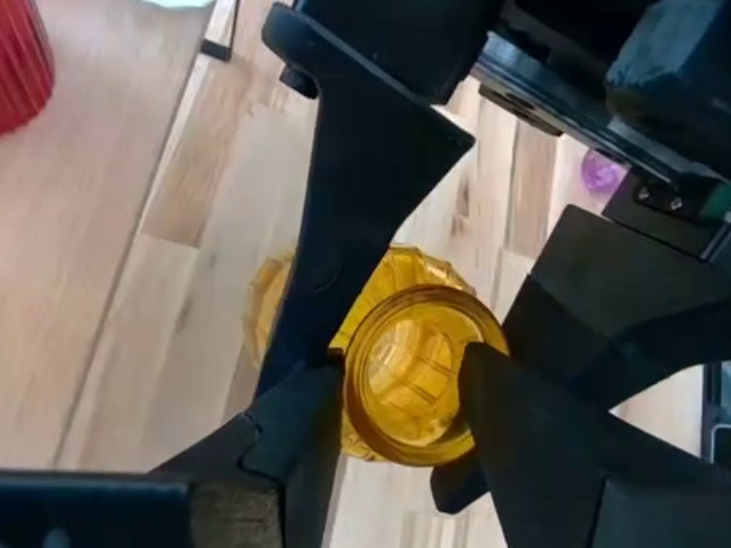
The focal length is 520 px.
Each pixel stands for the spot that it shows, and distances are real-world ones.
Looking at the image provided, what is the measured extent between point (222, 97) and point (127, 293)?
0.15m

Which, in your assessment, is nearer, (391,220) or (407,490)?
(391,220)

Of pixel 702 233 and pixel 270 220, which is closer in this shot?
pixel 702 233

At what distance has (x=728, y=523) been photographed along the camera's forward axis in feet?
0.13

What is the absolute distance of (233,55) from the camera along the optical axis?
381 mm

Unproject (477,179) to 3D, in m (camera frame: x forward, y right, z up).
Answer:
(0.428, 0.092, 0.078)

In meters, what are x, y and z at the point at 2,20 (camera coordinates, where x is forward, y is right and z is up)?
(0.157, -0.110, 0.077)

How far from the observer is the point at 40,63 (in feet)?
0.61

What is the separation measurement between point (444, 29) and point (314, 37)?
0.02m

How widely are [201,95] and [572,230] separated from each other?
31.7cm

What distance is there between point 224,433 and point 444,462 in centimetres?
5.3

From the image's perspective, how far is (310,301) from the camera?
0.289 feet

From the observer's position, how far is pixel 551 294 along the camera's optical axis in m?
0.11

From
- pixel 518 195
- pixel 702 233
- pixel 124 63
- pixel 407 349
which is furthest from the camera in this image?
pixel 518 195

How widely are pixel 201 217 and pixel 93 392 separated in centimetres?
12.8

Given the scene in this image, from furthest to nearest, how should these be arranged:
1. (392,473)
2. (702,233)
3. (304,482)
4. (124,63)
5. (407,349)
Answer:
(392,473), (124,63), (407,349), (702,233), (304,482)

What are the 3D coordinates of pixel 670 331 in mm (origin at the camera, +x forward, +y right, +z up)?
(86, 51, -10)

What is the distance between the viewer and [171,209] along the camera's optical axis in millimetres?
345

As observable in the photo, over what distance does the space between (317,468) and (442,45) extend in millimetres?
63

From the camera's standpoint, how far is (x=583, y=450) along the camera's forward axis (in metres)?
0.06

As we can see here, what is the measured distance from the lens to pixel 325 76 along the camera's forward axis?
69 millimetres

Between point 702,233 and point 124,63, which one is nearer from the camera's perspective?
point 702,233

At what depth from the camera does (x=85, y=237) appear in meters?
0.19
